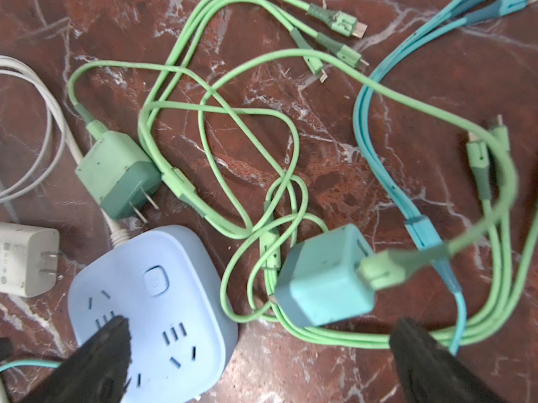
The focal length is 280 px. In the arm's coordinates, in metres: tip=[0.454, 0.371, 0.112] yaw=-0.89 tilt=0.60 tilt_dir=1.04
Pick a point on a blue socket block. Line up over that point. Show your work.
Blue socket block: pixel (323, 294)
Where the gripper would land: (273, 290)
Offset right in the image ~ 0.023 m
Offset up in the image ~ 0.002 m
Image right, in the arm's axes = (cos(yaw), sin(yaw)) = (cos(-0.89), sin(-0.89)) = (0.629, -0.777)
Image up, in the arm's axes = (-sin(yaw), cos(yaw)) = (0.777, 0.629)
Move = offset right * image right + offset up * image up = 0.023 * (0.629, -0.777) + 0.002 * (0.777, 0.629) = (0.016, -0.017) m
New position = tip + move = (0.454, 0.371) + (0.016, -0.017) = (0.470, 0.354) m
Distance to move = sqrt(0.016**2 + (-0.017)**2) = 0.023 m
Already lined up (within 0.02 m)? 0.023 >= 0.02, so no
